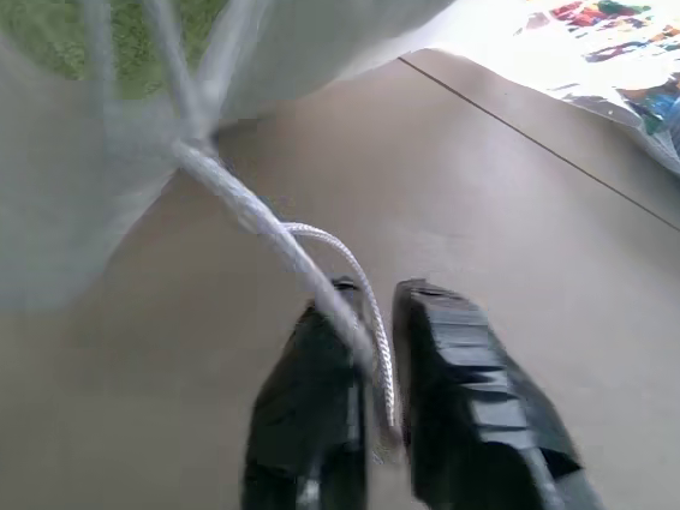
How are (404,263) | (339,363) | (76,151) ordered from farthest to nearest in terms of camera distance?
1. (404,263)
2. (76,151)
3. (339,363)

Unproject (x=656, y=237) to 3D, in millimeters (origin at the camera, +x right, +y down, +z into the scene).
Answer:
(135, -8, 204)

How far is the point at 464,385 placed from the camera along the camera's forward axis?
2.49 inches

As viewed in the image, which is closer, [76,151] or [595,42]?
[76,151]

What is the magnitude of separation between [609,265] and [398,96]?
119mm

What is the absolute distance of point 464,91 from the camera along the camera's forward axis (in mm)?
238

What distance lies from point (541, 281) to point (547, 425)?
0.121 m

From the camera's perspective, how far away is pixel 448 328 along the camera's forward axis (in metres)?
0.072

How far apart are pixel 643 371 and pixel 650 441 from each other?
0.080ft

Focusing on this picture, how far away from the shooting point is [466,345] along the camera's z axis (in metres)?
0.070

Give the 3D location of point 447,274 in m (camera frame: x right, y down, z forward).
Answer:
(0.037, 0.007, 0.166)

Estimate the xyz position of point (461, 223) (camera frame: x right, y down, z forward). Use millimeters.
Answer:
(47, -12, 183)

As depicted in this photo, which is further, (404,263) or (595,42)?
(595,42)

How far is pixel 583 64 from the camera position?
246 mm

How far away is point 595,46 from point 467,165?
11.6cm

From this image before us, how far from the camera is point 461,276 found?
0.166m

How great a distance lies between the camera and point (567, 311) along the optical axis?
6.54 inches

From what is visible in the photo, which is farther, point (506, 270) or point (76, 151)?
point (506, 270)

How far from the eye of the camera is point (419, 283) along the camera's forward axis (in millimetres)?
89

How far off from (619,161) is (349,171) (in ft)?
0.447

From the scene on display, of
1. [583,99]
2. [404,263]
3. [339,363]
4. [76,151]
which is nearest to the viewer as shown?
[339,363]

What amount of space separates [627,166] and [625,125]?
0.020 m

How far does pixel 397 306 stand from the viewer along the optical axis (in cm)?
8.6
